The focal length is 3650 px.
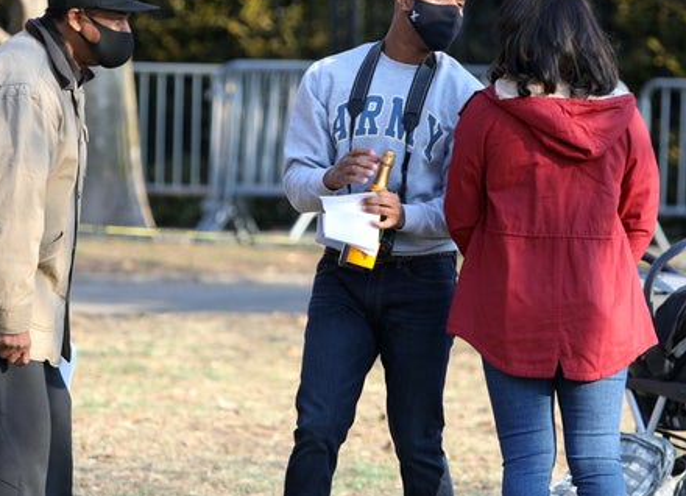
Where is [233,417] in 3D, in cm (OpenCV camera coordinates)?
(-51, 79, 1702)

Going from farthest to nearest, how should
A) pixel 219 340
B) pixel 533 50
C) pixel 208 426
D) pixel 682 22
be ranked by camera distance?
pixel 682 22, pixel 219 340, pixel 208 426, pixel 533 50

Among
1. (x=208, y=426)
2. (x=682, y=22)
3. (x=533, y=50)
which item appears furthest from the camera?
(x=682, y=22)

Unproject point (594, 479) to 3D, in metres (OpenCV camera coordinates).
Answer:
(0.63, 0.58, 9.18)

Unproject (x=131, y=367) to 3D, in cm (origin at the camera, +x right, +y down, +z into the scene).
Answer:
(-111, 63, 1919)

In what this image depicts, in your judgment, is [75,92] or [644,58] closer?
[75,92]

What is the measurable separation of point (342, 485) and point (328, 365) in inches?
184

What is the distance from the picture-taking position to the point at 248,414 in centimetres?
1721

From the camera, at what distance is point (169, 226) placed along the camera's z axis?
3591 cm

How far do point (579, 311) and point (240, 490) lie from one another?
519 cm

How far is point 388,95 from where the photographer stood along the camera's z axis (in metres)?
9.62

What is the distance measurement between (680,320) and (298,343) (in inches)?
373

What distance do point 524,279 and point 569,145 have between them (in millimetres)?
358

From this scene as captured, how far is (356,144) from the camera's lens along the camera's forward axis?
379 inches

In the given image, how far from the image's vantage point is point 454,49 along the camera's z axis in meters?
33.3

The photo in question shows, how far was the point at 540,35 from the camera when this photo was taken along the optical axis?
8.87m

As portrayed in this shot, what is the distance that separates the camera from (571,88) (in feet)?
29.5

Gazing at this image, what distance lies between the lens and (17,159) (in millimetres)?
9249

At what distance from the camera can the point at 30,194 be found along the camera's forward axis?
9280 mm

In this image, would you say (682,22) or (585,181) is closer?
(585,181)

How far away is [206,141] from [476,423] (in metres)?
18.6

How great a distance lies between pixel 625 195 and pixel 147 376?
32.1 ft

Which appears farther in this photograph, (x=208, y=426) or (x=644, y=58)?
(x=644, y=58)
